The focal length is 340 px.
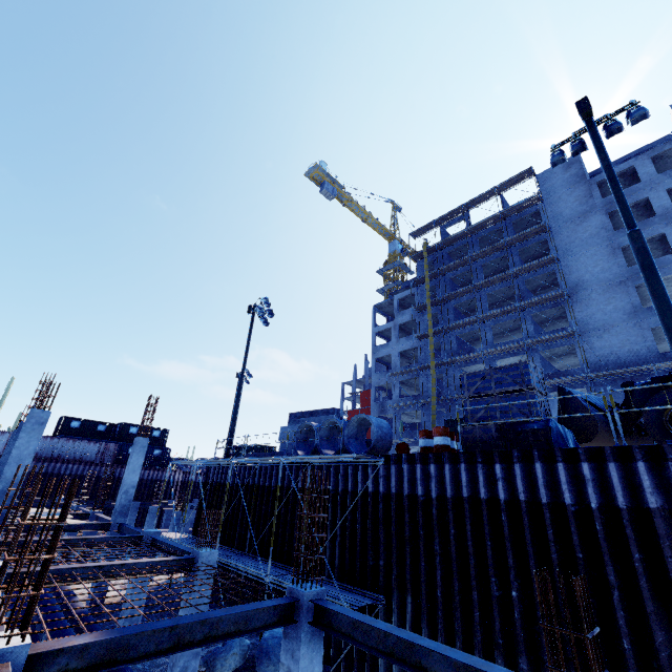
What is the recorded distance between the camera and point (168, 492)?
40.7 meters

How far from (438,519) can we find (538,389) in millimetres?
4935

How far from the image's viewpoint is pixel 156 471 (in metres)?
40.4

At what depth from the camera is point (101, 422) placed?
43.8m

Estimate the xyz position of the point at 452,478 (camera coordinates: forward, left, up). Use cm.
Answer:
(998, -345, -423)

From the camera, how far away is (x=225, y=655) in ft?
32.9

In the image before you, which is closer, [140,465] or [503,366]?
[503,366]

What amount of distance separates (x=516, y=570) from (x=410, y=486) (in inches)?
136

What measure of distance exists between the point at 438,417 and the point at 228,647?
110ft

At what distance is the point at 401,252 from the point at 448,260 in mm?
25658

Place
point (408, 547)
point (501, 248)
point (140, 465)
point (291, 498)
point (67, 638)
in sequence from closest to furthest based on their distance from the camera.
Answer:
point (67, 638)
point (408, 547)
point (291, 498)
point (140, 465)
point (501, 248)

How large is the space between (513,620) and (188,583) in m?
8.92

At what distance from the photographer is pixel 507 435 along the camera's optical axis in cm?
1014

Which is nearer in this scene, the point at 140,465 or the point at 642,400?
the point at 642,400

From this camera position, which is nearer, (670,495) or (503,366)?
(670,495)

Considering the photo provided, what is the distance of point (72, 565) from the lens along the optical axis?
8.43m

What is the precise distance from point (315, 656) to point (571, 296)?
114ft

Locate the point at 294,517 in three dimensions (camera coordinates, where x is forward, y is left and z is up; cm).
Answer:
(1428, 176, -770)

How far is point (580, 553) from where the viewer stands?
7391 millimetres

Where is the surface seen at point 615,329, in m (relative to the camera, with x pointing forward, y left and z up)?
(28.05, -23.36, 0.57)

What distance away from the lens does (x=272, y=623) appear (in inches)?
257

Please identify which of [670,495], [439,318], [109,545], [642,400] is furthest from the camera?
[439,318]

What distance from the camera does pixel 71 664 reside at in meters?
4.54
